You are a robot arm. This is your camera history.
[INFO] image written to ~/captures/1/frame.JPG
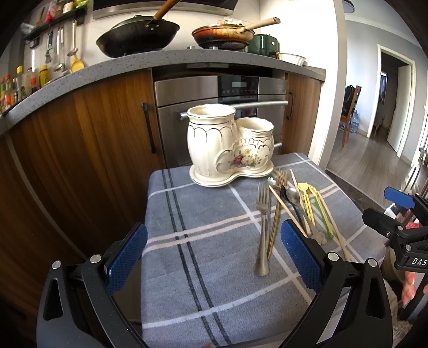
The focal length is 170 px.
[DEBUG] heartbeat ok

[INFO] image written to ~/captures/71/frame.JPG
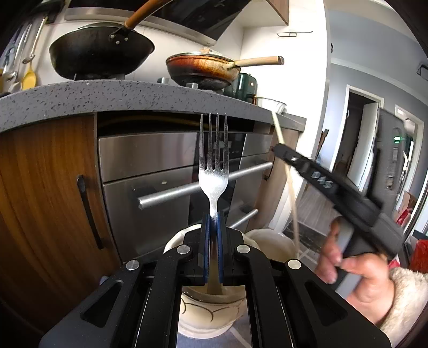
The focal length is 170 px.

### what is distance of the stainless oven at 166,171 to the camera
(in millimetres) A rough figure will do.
316 millimetres

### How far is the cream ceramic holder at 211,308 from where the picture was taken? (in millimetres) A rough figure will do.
96 millimetres

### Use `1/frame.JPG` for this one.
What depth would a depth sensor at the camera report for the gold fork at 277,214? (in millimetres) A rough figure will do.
272 millimetres

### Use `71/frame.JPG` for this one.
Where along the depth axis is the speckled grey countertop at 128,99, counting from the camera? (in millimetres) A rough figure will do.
183 millimetres

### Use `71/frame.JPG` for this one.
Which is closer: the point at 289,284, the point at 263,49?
the point at 289,284

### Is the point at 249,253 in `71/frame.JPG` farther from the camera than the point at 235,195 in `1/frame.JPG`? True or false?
false

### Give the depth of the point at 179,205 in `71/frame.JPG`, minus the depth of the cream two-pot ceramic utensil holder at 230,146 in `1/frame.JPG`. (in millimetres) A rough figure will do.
107 millimetres

